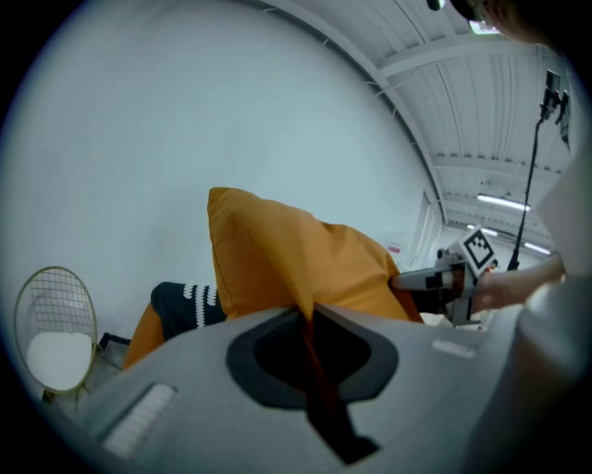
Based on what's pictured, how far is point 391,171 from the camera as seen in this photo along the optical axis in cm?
138.1

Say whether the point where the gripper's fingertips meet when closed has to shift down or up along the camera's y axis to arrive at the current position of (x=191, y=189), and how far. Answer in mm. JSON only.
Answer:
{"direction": "up", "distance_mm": 281}

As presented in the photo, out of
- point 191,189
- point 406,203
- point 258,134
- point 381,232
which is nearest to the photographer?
point 191,189

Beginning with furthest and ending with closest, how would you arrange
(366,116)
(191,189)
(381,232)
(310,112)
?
(381,232), (366,116), (310,112), (191,189)

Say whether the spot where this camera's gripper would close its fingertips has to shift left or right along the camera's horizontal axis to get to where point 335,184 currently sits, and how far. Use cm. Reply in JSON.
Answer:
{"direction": "right", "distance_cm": 24.7}

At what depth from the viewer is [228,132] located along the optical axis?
56.8 cm

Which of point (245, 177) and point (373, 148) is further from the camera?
point (373, 148)

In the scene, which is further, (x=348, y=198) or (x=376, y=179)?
(x=376, y=179)

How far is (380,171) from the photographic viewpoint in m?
1.27

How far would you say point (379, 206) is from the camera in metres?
1.39

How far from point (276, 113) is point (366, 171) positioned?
907mm

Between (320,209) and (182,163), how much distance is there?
868mm

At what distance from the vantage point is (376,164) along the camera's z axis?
1206 mm

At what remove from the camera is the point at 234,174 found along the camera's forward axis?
647 millimetres

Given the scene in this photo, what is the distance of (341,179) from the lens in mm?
1020

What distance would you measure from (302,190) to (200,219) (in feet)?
2.04

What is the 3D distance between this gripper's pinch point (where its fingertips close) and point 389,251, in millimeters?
1764

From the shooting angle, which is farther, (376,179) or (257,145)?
(376,179)

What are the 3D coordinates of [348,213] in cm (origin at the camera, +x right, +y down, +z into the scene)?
(39.8, -19.4, 114.5)

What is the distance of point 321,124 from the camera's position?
32.01 inches

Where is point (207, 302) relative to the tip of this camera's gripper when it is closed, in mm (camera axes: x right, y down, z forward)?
(-531, 316, 540)

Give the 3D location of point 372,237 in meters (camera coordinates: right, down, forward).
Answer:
(0.779, 0.015, 1.438)

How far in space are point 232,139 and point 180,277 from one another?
0.79m

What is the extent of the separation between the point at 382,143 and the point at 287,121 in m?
1.10

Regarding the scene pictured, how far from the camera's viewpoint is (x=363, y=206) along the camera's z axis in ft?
4.05

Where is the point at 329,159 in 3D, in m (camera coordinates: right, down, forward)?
(0.203, -0.551, 0.919)

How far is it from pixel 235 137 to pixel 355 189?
973 millimetres
